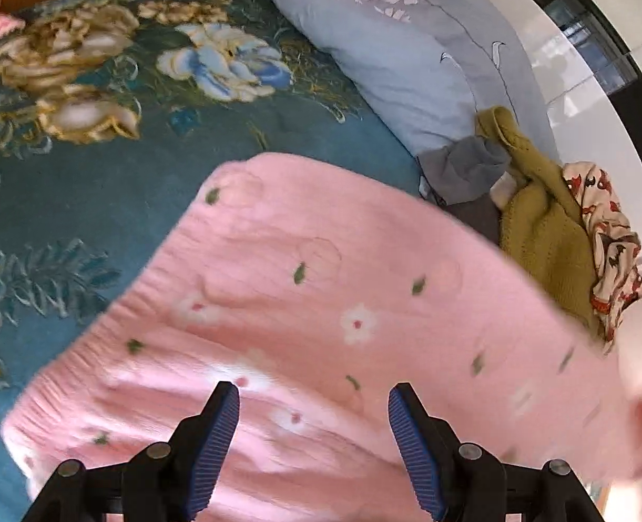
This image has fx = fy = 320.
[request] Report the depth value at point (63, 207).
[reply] The range from the camera to point (63, 207) is 19.5 centimeters.
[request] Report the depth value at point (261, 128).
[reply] The range from the camera to point (261, 128) is 34.3 centimeters.
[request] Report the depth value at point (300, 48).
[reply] The range from the camera to point (300, 48) is 48.1 centimeters.
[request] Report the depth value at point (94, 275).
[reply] The range from the camera to point (94, 275) is 19.1 centimeters.
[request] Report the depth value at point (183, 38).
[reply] The range from the camera to point (183, 38) is 34.8 centimeters.
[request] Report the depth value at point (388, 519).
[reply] The range from the camera to point (388, 519) is 20.8 centimeters.
